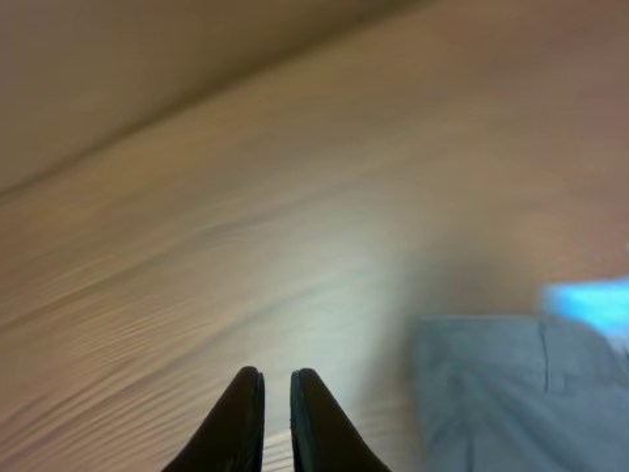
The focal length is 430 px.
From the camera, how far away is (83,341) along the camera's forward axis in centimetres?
44.8

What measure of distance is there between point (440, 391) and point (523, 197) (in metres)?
0.202

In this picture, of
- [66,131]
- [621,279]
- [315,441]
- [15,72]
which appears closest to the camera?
[315,441]

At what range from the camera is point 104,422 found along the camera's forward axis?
425 millimetres

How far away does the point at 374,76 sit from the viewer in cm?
48.0

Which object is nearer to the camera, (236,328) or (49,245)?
(236,328)

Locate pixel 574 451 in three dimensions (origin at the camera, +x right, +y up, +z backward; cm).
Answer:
(21.3, -17.8, -37.0)

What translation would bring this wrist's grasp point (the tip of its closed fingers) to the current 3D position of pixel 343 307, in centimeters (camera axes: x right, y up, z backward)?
(3.7, -3.6, -33.0)

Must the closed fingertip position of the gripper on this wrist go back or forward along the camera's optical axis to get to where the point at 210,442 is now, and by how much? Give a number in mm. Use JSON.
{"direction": "back", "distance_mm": 35}

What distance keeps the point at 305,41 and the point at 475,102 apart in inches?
7.87

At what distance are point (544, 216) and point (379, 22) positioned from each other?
0.278 m

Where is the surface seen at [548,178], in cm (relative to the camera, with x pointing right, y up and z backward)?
(22.5, 5.5, -43.1)

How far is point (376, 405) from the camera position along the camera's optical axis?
0.401m

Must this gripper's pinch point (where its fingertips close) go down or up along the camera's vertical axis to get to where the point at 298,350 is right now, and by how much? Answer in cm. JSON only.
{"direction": "down", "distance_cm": 7.9}

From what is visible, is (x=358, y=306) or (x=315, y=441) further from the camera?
(x=358, y=306)

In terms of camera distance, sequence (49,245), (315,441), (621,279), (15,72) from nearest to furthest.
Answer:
(315,441) → (15,72) → (621,279) → (49,245)

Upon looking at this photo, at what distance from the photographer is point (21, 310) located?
1.526ft

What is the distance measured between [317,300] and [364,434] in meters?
0.130

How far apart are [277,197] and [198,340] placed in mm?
172

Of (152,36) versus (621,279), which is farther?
(621,279)

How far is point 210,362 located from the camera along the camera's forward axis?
1.401 ft

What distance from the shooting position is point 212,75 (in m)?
0.473

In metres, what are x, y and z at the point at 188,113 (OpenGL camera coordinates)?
(-0.153, 0.147, -0.499)

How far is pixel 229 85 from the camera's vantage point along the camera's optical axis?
1.639ft

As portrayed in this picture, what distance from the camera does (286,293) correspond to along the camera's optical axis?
435 millimetres

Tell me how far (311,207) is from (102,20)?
25.7 centimetres

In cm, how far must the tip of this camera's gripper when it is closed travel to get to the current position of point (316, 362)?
33.3
